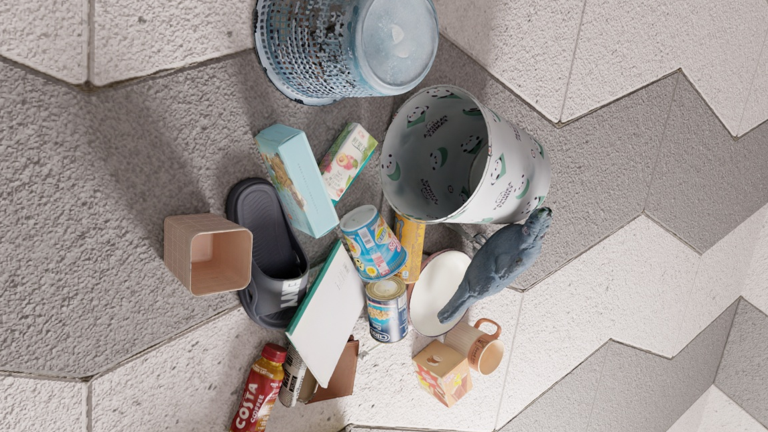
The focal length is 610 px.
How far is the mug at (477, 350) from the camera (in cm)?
134.6
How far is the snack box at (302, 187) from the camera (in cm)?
94.9
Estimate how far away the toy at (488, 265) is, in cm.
116.2
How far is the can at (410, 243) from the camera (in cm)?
115.3
